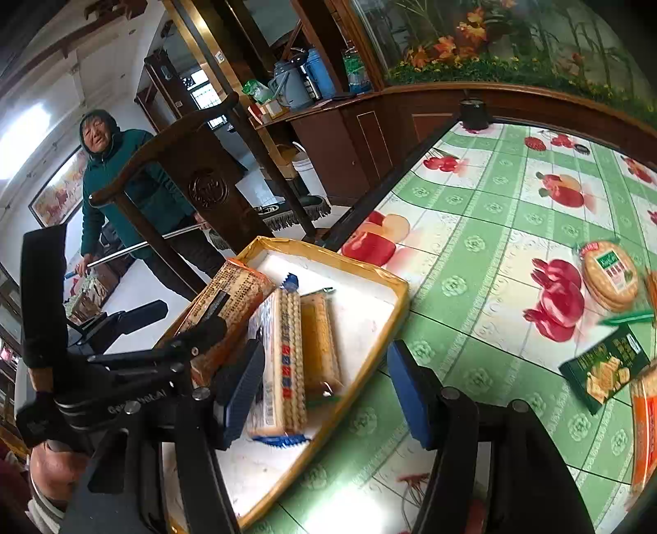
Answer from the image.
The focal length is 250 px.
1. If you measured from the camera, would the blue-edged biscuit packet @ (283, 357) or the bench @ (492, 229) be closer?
The blue-edged biscuit packet, I think.
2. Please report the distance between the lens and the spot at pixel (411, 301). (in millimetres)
Looks like 208 mm.
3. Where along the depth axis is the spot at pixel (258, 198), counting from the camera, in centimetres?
249.8 cm.
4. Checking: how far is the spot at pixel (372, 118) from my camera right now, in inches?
I'd say 43.8 in.
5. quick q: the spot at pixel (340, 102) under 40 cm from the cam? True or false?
False.
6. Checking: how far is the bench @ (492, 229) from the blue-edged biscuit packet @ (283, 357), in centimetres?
That's roughly 23.1 cm.
